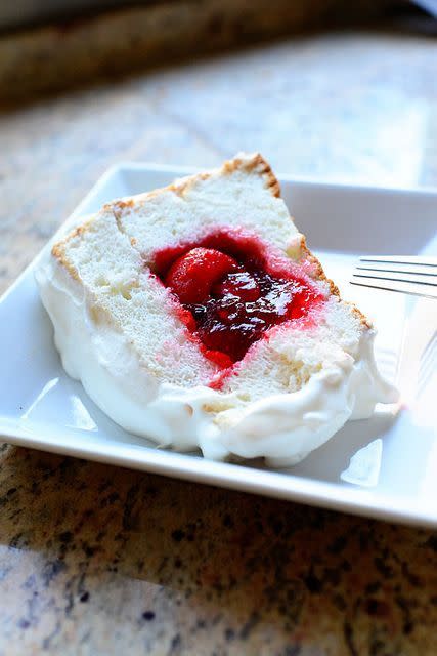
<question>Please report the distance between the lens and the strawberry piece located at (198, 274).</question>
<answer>0.340 metres</answer>
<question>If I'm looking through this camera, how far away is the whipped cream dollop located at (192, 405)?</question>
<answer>0.306 metres</answer>
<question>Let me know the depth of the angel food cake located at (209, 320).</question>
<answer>0.331 metres</answer>
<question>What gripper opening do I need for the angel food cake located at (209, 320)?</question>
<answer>0.090 metres</answer>
